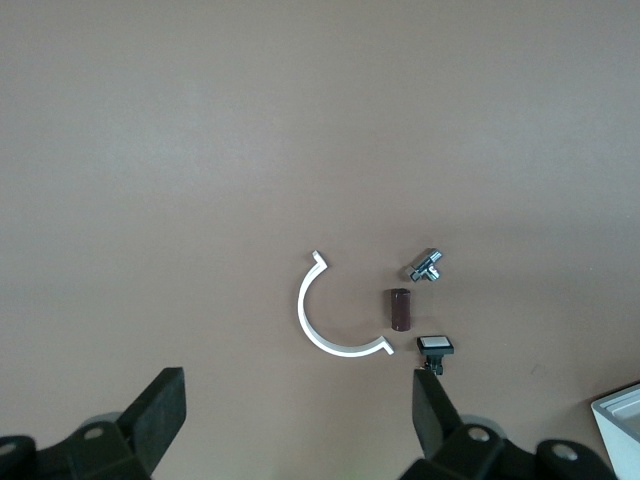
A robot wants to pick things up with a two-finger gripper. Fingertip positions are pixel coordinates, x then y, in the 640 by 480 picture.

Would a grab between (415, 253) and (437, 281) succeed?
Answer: Yes

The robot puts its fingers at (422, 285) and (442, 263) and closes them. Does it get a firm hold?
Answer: Yes

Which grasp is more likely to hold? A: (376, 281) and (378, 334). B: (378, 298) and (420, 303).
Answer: B

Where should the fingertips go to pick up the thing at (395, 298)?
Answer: [[384, 308], [414, 306]]

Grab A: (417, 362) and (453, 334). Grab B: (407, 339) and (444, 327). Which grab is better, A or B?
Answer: A

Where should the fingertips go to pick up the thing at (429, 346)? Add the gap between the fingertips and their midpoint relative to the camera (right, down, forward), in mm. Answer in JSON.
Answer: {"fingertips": [[416, 359], [453, 337]], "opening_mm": 69, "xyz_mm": [179, 167, 619]}

